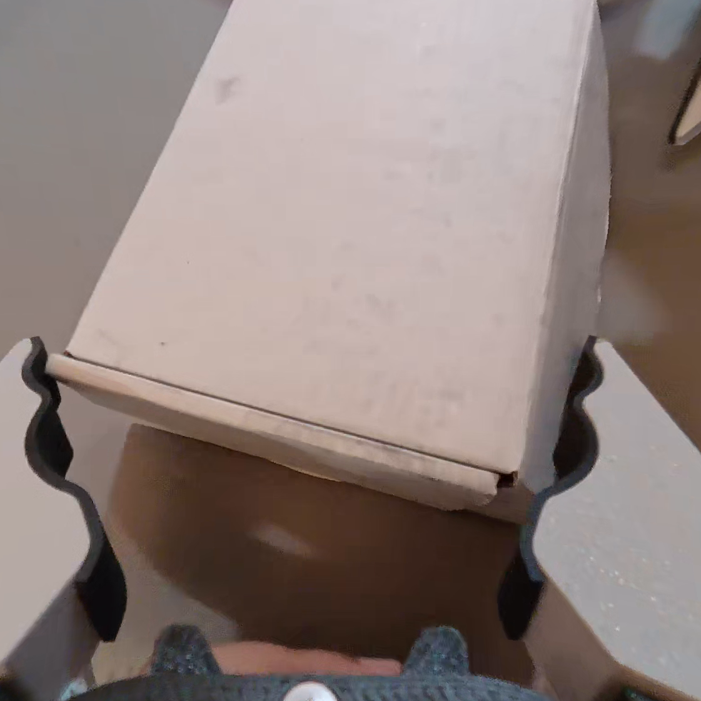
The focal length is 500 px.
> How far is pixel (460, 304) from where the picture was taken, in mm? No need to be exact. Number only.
116
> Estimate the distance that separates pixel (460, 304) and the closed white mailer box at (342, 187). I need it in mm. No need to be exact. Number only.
42
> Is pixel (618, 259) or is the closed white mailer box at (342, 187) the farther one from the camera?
pixel (618, 259)
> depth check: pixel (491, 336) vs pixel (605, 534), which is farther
pixel (491, 336)
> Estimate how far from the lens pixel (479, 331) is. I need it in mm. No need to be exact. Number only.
114
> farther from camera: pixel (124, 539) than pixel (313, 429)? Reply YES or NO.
YES
